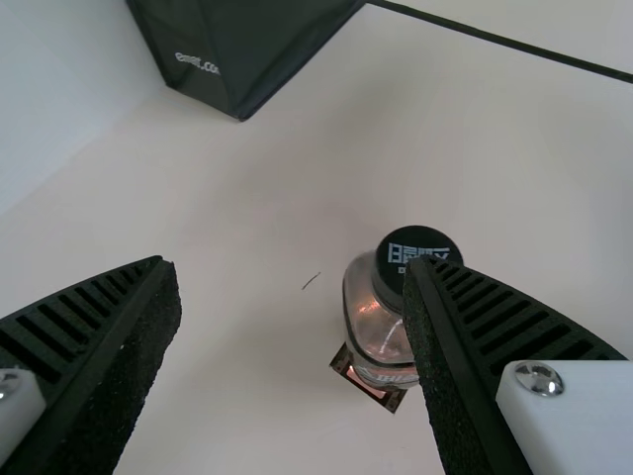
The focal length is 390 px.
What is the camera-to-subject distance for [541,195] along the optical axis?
376 millimetres

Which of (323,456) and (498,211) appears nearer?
(323,456)

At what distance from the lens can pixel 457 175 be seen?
0.395 meters

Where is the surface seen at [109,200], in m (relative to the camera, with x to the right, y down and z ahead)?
(-0.220, -0.033, 0.407)

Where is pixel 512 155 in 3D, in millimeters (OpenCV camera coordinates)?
(206, -80, 402)

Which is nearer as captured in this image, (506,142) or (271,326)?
(271,326)

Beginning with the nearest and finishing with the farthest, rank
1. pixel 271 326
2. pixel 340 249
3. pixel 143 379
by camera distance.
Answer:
1. pixel 143 379
2. pixel 271 326
3. pixel 340 249

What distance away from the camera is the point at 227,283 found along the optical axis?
351mm

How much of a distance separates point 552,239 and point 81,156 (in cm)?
50.4

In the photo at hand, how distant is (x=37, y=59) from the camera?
1.202ft

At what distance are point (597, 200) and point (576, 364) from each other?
0.380 metres

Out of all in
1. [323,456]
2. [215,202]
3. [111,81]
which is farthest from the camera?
[111,81]

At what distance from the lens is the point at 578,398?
2.45 inches

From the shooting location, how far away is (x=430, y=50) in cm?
49.5

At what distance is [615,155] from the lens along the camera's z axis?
39.5cm

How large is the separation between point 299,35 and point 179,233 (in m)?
0.279

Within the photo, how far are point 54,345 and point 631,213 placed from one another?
0.452 meters

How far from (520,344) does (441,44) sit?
0.513 m

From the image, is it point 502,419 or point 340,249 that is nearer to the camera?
point 502,419

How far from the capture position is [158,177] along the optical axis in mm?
418

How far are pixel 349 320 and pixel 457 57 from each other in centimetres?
41.9

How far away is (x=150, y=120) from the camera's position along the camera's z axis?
18.26 inches

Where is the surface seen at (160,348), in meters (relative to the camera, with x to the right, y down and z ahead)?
(-0.043, 0.033, 0.107)
